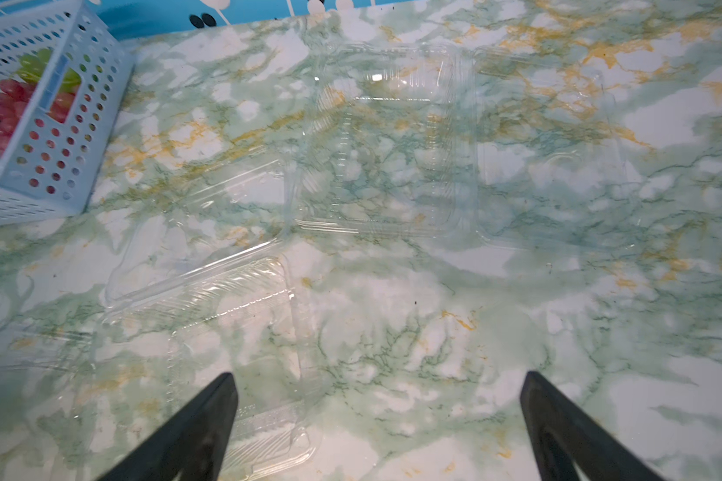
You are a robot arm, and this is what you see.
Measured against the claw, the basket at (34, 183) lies left.
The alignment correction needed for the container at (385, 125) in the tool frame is 0.5 inches right and 1.4 inches up.
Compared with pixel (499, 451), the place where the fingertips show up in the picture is higher.
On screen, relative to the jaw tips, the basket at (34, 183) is higher.
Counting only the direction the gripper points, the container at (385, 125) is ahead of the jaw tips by 10.1 inches.
